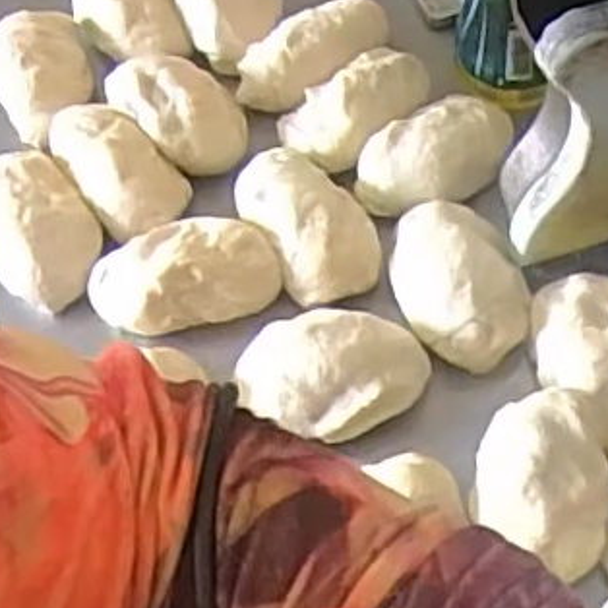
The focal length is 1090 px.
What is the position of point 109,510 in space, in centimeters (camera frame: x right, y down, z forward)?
(-4.0, 4.2, 23.0)

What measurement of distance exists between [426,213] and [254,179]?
97 mm

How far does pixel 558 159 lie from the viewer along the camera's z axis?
501 millimetres

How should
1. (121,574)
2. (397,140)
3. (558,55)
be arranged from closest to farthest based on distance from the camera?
(121,574) < (558,55) < (397,140)

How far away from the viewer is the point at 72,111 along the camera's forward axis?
0.630 meters

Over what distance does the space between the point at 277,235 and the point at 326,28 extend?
14.9cm

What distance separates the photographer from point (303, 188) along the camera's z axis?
58.0 cm

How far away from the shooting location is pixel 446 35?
2.213 feet

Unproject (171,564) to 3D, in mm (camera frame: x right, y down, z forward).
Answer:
(-27, 53, 232)

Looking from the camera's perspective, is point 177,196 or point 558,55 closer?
point 558,55

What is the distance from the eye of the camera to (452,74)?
627 mm

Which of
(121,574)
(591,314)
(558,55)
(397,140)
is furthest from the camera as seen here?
(397,140)

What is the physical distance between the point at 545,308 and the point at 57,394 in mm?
348

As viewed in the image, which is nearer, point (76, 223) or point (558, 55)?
point (558, 55)

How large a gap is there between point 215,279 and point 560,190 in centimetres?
17.9

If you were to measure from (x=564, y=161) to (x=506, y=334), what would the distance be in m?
0.094

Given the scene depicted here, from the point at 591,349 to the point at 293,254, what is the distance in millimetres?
159

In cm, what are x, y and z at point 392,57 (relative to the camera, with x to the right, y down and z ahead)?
(5.2, -14.7, 63.4)

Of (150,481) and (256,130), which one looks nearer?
(150,481)

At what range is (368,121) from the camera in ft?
1.991

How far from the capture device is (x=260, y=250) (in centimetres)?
57.2

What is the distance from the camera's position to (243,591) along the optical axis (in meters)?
0.222

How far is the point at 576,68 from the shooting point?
0.438 m
